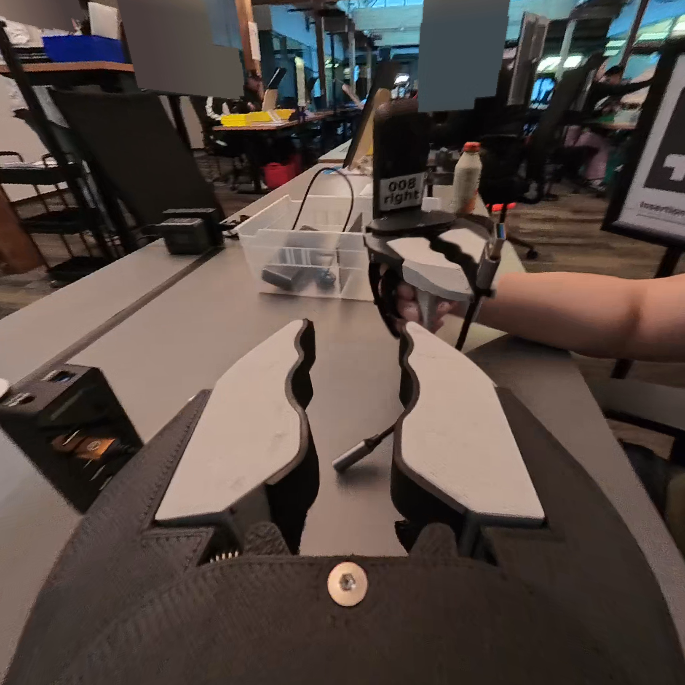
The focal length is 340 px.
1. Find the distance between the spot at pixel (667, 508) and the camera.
about 34.1 centimeters
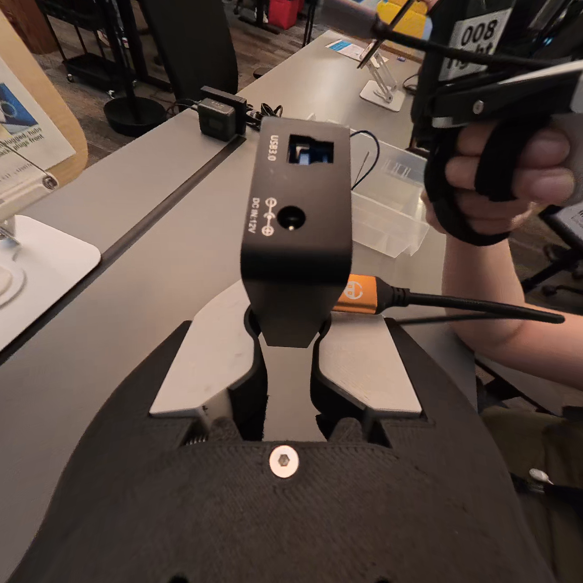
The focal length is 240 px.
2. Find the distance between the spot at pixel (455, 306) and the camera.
about 10.4 centimeters
